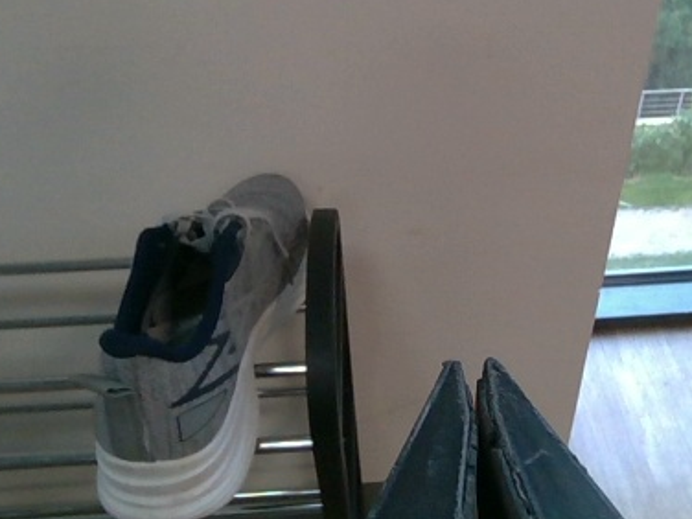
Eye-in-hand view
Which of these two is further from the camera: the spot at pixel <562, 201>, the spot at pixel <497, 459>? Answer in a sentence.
Between the spot at pixel <562, 201> and the spot at pixel <497, 459>, the object deeper in the scene is the spot at pixel <562, 201>.
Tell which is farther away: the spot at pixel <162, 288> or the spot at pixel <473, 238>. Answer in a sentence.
Seen from the camera, of the spot at pixel <162, 288> and the spot at pixel <473, 238> the further one is the spot at pixel <473, 238>.
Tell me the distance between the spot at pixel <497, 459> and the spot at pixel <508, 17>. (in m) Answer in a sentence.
A straight line from the spot at pixel <497, 459> to the spot at pixel <508, 17> would be 0.462 m long.
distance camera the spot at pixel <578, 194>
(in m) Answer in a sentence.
The range from the camera to the spot at pixel <578, 194> is 0.579 m.
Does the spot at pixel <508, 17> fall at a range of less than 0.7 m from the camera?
yes
